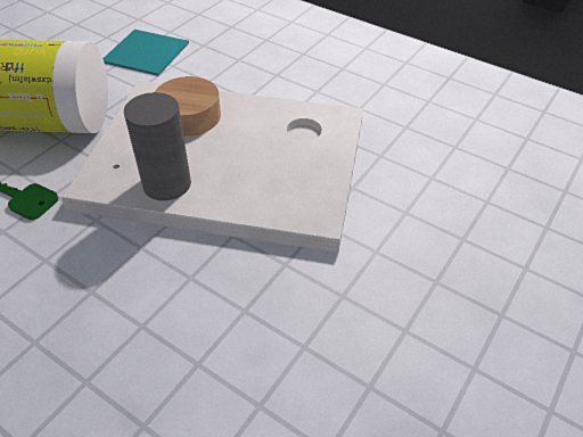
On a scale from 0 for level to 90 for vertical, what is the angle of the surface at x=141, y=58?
0 deg

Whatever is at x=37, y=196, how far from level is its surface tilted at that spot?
1 deg

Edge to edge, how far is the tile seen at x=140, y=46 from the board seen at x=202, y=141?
0.026 meters

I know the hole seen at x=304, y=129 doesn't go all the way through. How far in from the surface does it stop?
0.007 meters

